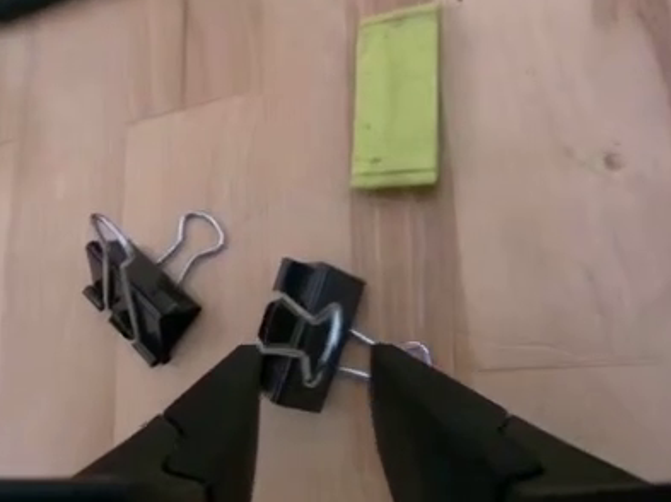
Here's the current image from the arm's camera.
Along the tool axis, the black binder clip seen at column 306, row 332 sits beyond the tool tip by 0.019 metres.
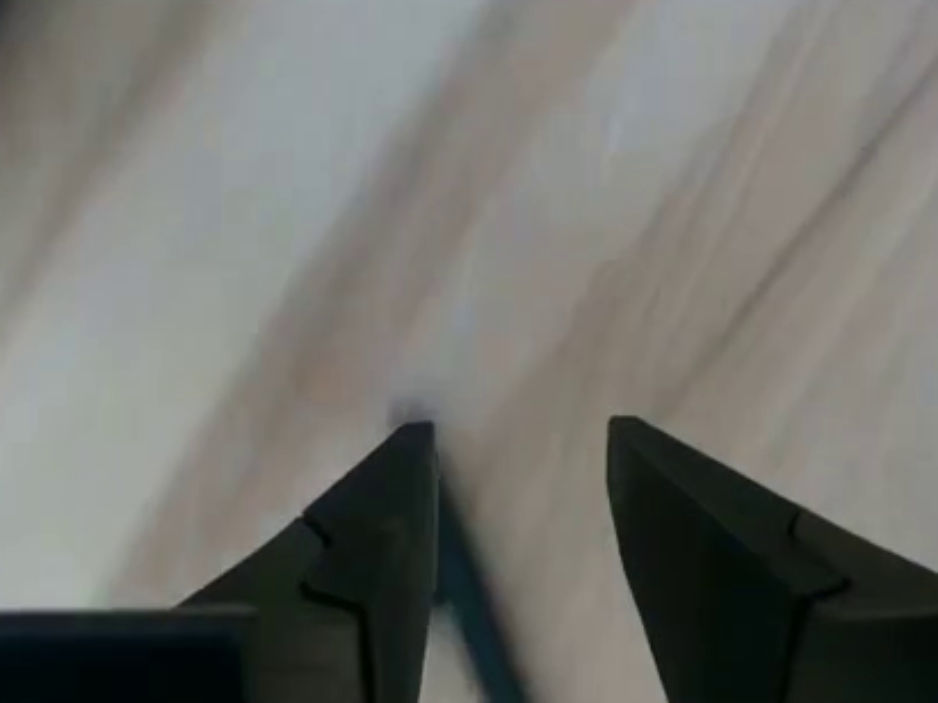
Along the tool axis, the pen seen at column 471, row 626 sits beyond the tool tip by 0.022 metres.
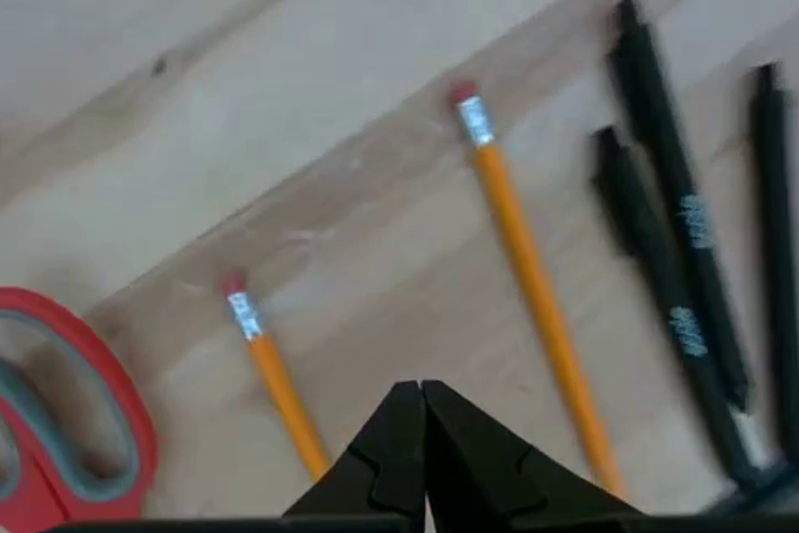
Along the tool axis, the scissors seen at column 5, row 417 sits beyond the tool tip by 0.037 metres.
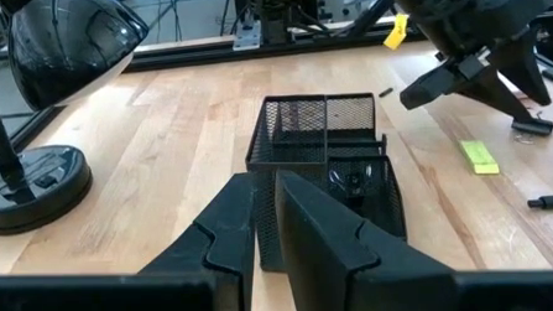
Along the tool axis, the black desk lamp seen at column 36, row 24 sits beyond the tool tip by 0.238 metres.
